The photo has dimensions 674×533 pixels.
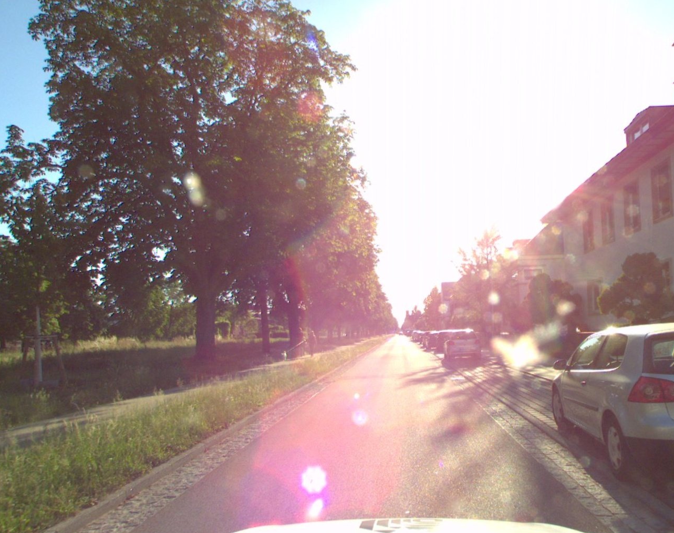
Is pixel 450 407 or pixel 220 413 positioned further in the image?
pixel 450 407

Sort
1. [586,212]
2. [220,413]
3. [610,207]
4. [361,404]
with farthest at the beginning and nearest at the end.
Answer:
[586,212], [610,207], [361,404], [220,413]

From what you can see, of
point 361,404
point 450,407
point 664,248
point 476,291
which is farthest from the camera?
point 476,291

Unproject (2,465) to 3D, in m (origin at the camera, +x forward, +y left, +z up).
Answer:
(4.97, 3.09, -1.86)

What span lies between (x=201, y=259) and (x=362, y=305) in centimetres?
4598

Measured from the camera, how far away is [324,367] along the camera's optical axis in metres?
20.3

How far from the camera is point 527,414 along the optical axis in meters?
8.23

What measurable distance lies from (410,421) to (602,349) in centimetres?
354

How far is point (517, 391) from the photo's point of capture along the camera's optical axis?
443 inches

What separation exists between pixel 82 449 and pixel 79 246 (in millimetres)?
14786

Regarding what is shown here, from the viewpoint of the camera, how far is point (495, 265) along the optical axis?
39696 millimetres

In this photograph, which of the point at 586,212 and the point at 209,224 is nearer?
the point at 209,224

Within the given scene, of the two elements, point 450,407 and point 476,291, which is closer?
point 450,407

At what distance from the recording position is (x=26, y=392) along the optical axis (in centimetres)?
1208

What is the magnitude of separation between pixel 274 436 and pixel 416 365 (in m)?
15.7

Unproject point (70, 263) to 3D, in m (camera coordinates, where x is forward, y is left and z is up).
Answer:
(18.89, 9.03, -0.02)

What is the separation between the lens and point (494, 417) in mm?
8111

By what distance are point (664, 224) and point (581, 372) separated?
14.6m

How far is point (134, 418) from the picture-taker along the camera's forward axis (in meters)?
7.43

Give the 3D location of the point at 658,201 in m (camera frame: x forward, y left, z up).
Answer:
(17.93, -11.92, 2.39)

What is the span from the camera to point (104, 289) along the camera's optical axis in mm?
24129

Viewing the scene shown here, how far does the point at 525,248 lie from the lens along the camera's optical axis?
3984 cm

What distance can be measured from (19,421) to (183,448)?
428 cm
